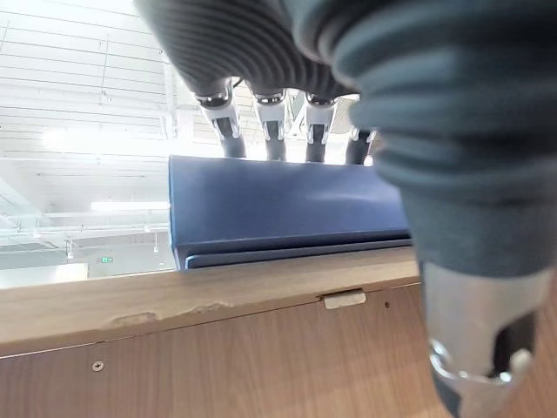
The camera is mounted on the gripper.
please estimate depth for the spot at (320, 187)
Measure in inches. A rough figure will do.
Its depth is about 5 in.
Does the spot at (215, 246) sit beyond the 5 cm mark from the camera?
Yes
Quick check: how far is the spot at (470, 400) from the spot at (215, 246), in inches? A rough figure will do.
Just about 3 in.
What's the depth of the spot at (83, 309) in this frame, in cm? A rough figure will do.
I'd estimate 8 cm.
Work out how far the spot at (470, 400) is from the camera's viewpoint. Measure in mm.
Close to 66 mm.
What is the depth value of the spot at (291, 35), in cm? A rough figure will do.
7 cm, roughly.
